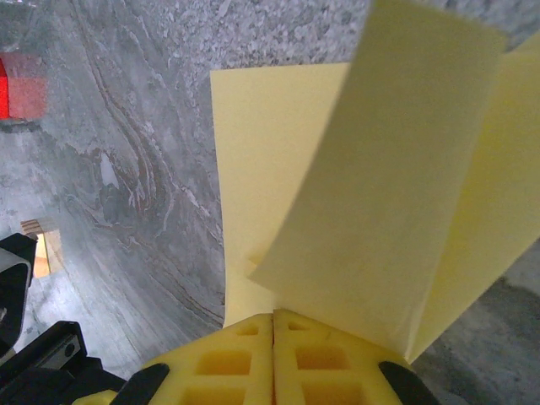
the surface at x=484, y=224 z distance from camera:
2.0 in
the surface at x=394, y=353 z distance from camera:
2.7 in
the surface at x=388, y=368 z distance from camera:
2.4 in
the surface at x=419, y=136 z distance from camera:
2.1 in
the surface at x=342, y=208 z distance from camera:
2.6 in
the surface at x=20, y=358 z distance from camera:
5.5 in
